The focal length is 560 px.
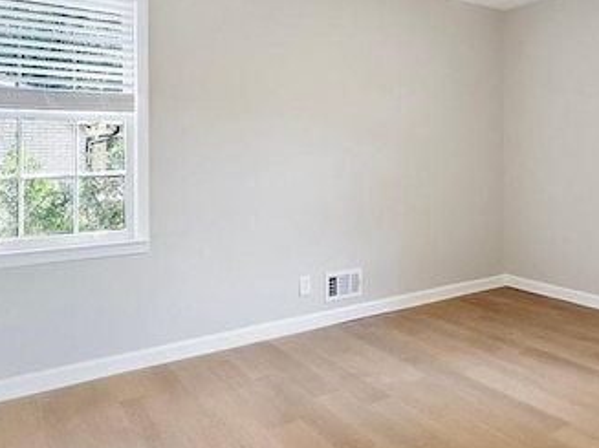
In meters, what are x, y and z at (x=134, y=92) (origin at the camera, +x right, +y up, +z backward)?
(-0.94, 0.79, -3.44)

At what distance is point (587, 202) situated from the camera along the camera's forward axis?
4.27 meters

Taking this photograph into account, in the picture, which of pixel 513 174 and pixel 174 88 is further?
pixel 513 174

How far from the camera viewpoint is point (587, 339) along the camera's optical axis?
143 inches

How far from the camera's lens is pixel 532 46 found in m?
4.56

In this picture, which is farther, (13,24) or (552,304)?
(552,304)

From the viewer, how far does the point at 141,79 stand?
343 cm

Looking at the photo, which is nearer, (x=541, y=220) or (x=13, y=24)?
(x=13, y=24)

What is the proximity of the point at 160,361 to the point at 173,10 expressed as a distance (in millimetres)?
2123

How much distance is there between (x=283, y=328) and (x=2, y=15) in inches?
98.4

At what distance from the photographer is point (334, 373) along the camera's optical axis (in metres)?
3.40

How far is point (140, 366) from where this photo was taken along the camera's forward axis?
3658 millimetres

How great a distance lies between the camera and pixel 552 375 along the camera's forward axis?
3.14m

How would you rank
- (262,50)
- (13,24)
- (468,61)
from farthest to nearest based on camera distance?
(468,61) → (262,50) → (13,24)

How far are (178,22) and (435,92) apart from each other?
2170 millimetres

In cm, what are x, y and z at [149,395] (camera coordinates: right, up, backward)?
(-74, -87, -329)

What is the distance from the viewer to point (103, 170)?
349 centimetres

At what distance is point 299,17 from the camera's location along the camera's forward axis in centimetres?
388

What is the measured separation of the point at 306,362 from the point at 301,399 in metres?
0.48

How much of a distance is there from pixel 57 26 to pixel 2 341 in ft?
5.49

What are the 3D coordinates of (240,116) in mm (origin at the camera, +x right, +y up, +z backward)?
(-370, 728, -3772)

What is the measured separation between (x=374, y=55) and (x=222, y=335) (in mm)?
2291

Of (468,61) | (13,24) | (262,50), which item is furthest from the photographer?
(468,61)
